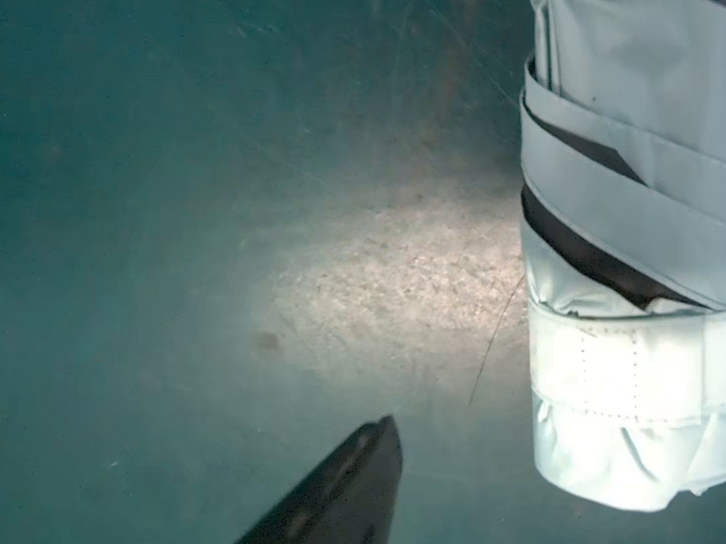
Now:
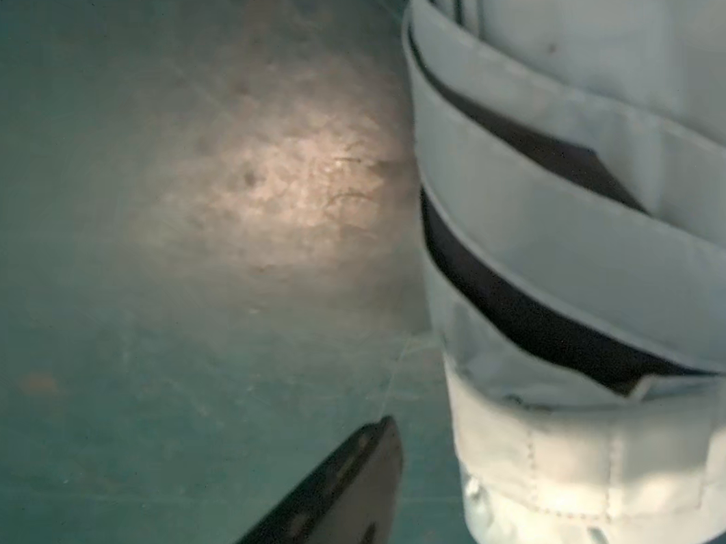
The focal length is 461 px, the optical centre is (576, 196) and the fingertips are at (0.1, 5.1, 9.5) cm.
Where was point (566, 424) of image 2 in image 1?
[606, 330]
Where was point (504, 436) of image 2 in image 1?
[565, 346]
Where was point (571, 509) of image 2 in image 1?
[610, 409]
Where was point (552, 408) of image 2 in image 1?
[596, 318]
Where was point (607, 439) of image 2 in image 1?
[632, 343]
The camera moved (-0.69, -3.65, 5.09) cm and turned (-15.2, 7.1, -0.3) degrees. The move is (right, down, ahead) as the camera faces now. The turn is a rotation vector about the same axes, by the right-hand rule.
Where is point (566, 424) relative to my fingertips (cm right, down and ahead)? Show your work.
In image 1: (606, 330)
Lens distortion: small
Corrected for the turn = (606, 330) rotated by (15.2, -7.1, 0.3) degrees = (548, 204)
Parallax in y = 204 - 424 = -220 px
Pixels from centre = 204 - 196 = 8 px
Depth = (focal length * move down - pixels from centre * move ahead) / parallax = (461 * (-3.65) - 8 * 5.09) / (-220) = (-1682.65 - 40.72) / (-220) = -1723.37 / (-220) = 7.8 cm
Right of the camera ≈ -0.2 cm
Down from the camera ≈ 3.6 cm
Offset = (right, down, depth) - fingertips = (-0.2, 3.6, 7.8) - (0.1, 5.1, 9.5) = (-0.3, -1.5, -1.7) cm
Would the fingertips close on that exact spot? no
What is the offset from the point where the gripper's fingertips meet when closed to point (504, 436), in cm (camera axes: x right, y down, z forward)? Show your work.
In image 1: (565, 346)
Lens distortion: small
Corrected for the turn = (565, 346) rotated by (15.2, -7.1, 0.3) degrees = (509, 219)
Parallax in y = 219 - 436 = -217 px
Pixels from centre = 219 - 196 = 23 px
Depth = (focal length * move down - pixels from centre * move ahead) / parallax = (461 * (-3.65) - 23 * 5.09) / (-217) = (-1682.65 - 117.07) / (-217) = -1799.72 / (-217) = 8.3 cm
Right of the camera ≈ -1.3 cm
Down from the camera ≈ 4.1 cm
Offset = (right, down, depth) - fingertips = (-1.3, 4.1, 8.3) - (0.1, 5.1, 9.5) = (-1.4, -1.0, -1.2) cm
Would the fingertips close on that exact spot? maybe
